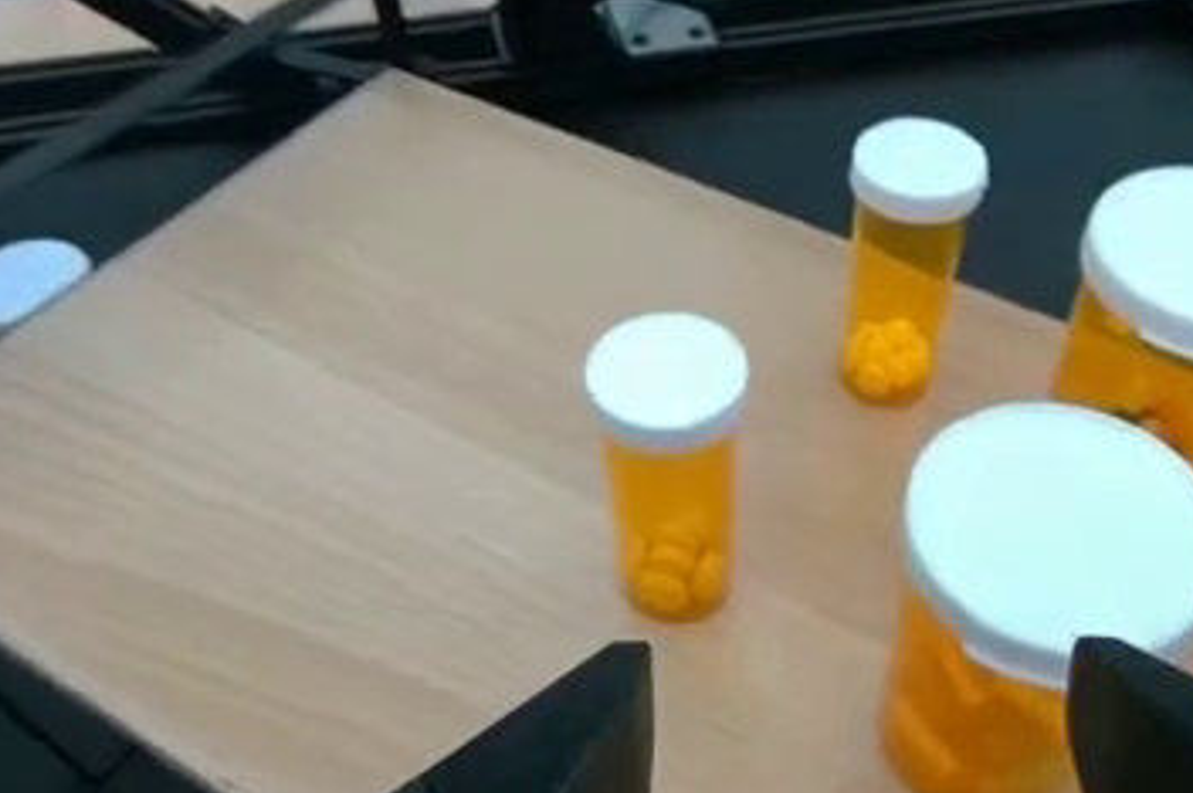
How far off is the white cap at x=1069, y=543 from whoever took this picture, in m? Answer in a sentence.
Relative to the camera, the white cap at x=1069, y=543 sits at a depth of 0.151 m.
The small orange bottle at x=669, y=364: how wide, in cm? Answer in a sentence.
A grasp on the small orange bottle at x=669, y=364 requires a jaw opening of about 2.1 cm.
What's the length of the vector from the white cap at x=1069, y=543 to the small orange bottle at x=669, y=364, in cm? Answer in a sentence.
The actual distance between the white cap at x=1069, y=543 and the small orange bottle at x=669, y=364 is close to 6.9 cm.
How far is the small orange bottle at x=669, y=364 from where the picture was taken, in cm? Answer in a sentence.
The distance from the camera to the small orange bottle at x=669, y=364 is 17.9 cm.
